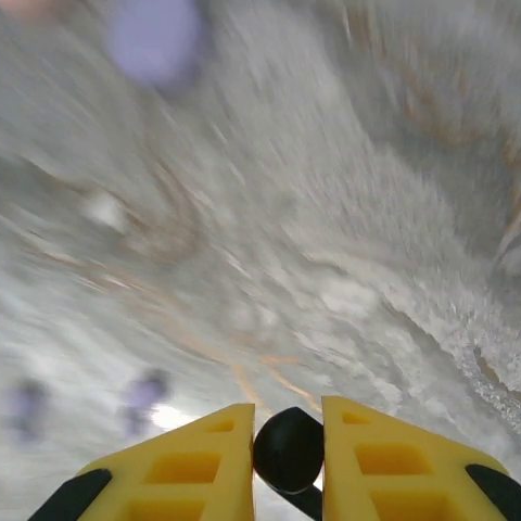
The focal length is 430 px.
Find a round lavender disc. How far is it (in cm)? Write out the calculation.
Position in the image: (154, 35)
Opposite edges: (107, 46), (202, 46)
Span in the image = 202 - 107 = 95 px
True span ≈ 4.5 cm
Distance from the camera = focal length × true span / span in the image = 430 × 4.5 / 95 = 20.4 cm
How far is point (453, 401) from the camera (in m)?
0.172
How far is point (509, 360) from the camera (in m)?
0.166
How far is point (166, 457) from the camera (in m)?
0.071
